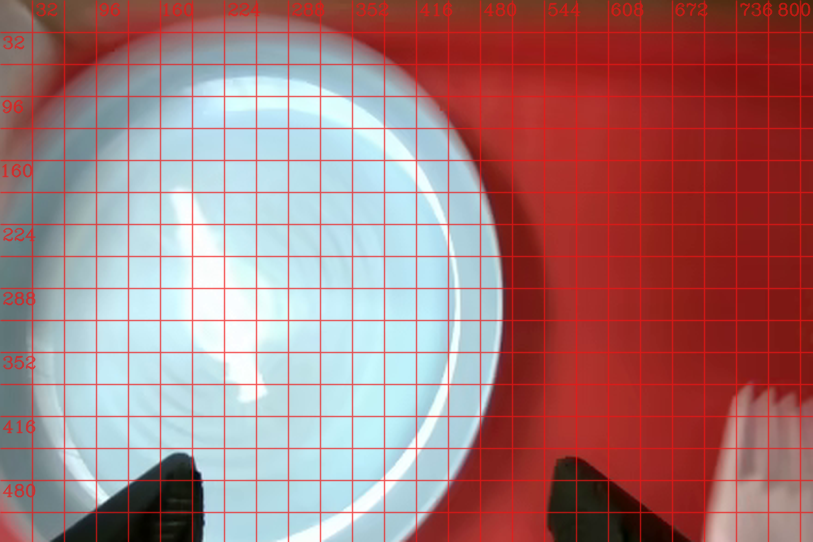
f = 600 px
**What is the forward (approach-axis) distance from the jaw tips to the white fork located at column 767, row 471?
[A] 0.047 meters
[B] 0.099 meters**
[A]

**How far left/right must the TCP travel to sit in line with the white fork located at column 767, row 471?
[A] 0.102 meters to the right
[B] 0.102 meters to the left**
[A]

